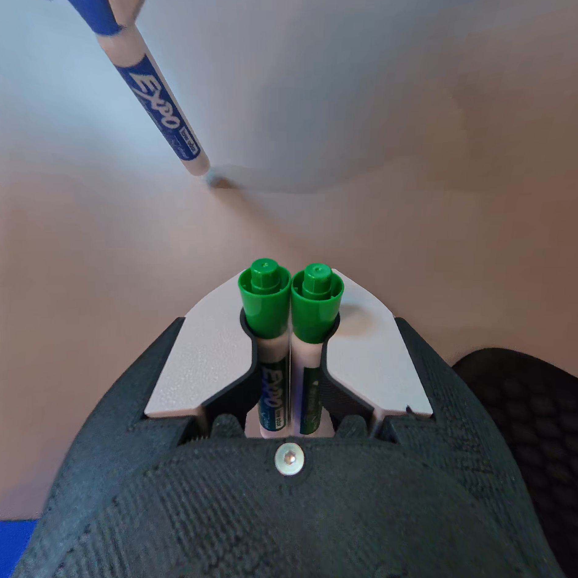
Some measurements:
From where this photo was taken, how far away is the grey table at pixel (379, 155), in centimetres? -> 19.6 centimetres.
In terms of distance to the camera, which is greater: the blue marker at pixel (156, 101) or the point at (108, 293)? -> The point at (108, 293).
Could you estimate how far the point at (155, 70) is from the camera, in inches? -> 4.4 inches.
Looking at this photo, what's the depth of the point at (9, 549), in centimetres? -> 18.3 centimetres.
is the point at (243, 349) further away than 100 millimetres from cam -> Nope.
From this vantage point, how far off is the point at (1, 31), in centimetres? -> 21.6 centimetres.
